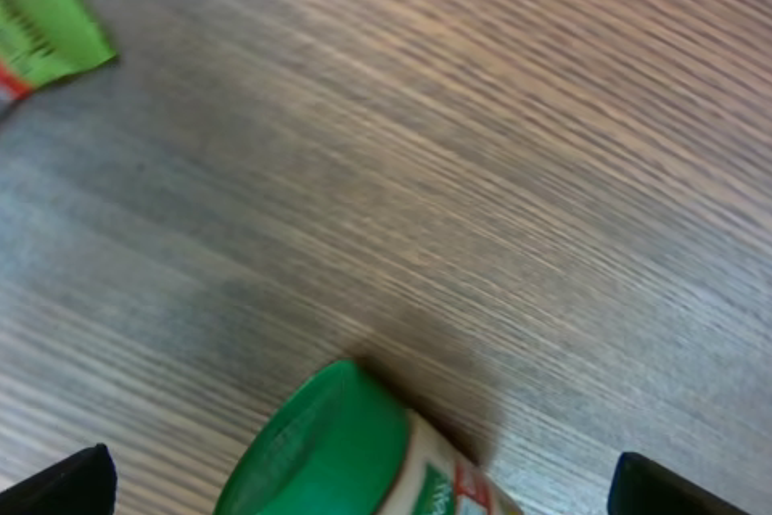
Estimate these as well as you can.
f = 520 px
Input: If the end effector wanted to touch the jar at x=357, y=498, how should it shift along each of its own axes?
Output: 1 mm to the left / 24 mm down / 18 mm forward
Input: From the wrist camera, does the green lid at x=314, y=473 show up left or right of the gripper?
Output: left
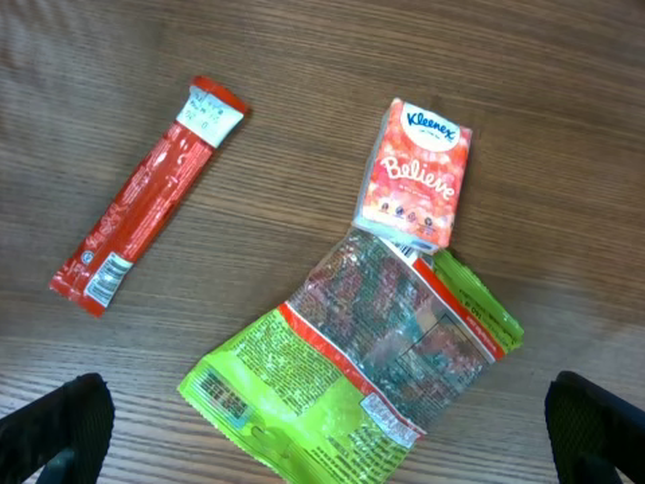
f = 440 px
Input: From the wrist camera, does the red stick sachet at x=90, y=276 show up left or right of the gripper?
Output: left
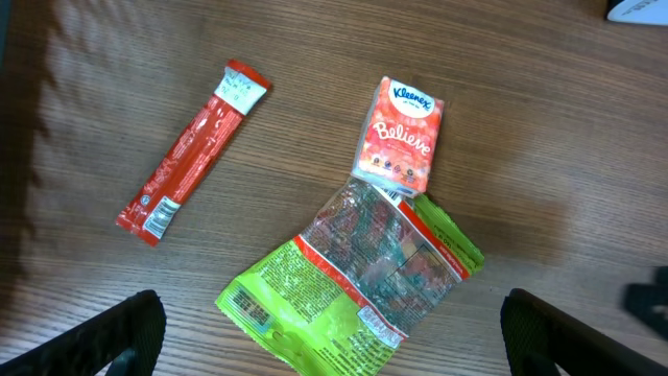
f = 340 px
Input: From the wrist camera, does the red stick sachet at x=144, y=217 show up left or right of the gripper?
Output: left
